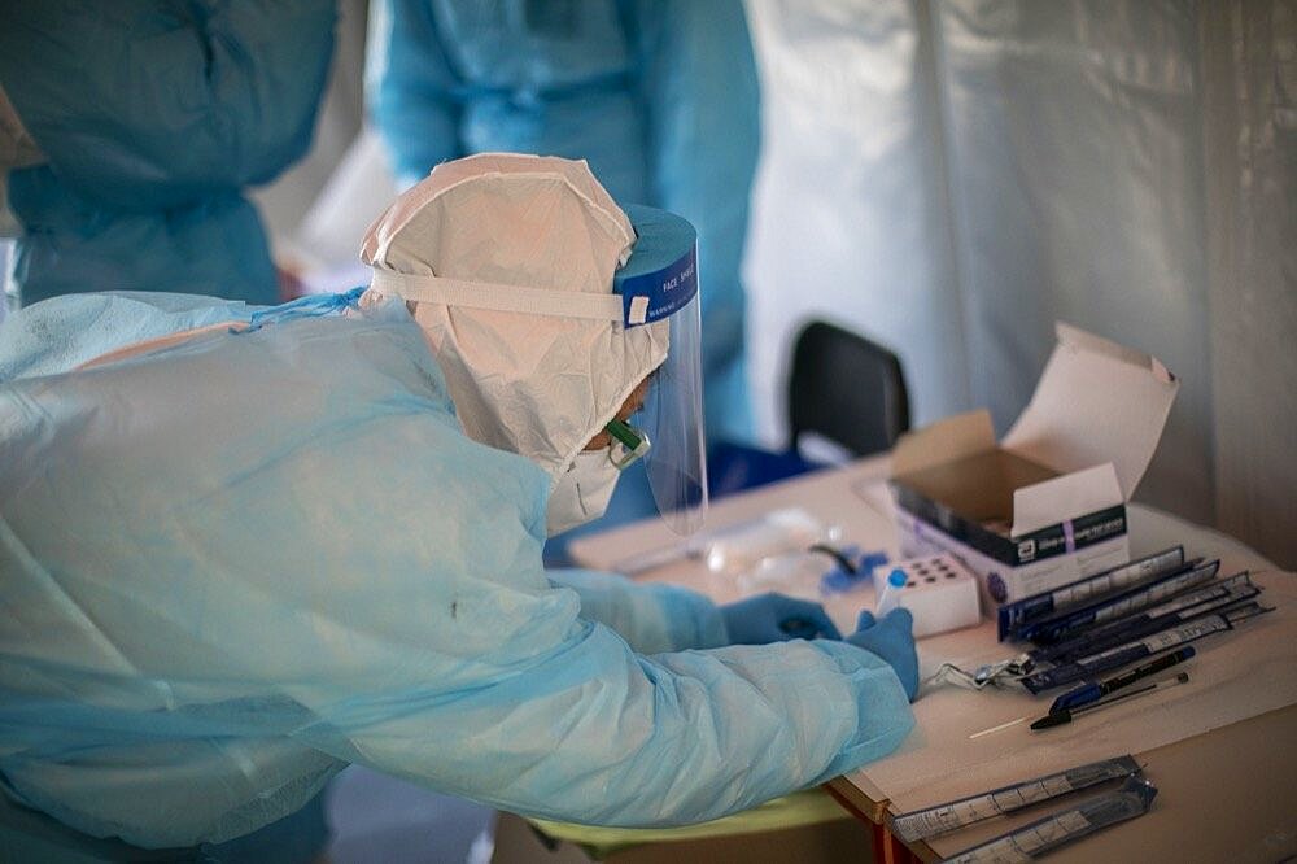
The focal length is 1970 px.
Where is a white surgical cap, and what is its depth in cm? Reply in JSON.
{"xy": [524, 252], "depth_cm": 152.5}
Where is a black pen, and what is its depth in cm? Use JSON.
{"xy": [1106, 702], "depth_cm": 157.3}
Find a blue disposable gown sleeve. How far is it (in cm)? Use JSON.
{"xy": [636, 731], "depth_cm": 145.4}
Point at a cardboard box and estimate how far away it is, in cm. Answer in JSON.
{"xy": [1038, 474], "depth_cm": 182.2}
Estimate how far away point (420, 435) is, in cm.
142.5
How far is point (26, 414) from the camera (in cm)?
143.7
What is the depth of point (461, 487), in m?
1.43
